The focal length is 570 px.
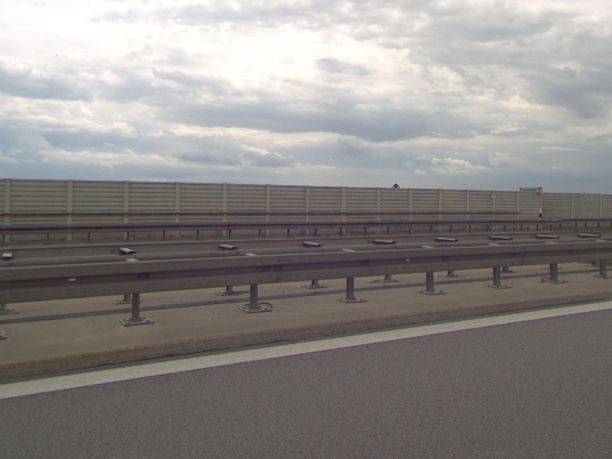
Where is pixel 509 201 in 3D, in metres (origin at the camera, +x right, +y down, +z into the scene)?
(11.65, -1.58, 32.36)

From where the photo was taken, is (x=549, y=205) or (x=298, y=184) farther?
(x=549, y=205)

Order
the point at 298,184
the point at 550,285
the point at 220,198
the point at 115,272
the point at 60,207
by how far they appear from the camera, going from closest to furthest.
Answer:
1. the point at 115,272
2. the point at 550,285
3. the point at 60,207
4. the point at 220,198
5. the point at 298,184

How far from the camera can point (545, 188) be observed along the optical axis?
35.5m

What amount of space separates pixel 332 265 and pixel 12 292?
10.8 ft

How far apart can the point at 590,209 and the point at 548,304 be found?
34.0m

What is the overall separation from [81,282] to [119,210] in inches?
667

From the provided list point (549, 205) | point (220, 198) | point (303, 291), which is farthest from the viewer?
point (549, 205)

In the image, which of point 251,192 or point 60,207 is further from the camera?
point 251,192

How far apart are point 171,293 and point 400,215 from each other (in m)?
20.8

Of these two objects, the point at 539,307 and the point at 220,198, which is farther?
the point at 220,198

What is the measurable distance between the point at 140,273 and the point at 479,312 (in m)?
3.89

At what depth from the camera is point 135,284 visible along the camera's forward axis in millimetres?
5519

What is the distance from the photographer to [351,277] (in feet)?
27.8

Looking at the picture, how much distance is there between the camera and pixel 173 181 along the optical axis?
22.4 meters

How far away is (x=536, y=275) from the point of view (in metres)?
9.07

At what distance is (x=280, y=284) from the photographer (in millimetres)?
7896

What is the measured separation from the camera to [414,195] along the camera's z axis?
28.8 meters

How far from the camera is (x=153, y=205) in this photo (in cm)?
2200

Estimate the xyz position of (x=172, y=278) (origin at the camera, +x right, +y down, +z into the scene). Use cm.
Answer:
(-132, 46, 568)

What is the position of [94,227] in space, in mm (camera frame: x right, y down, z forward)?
(-7817, -73, 21002)

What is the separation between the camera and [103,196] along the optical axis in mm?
21113

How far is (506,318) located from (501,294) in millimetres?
1017
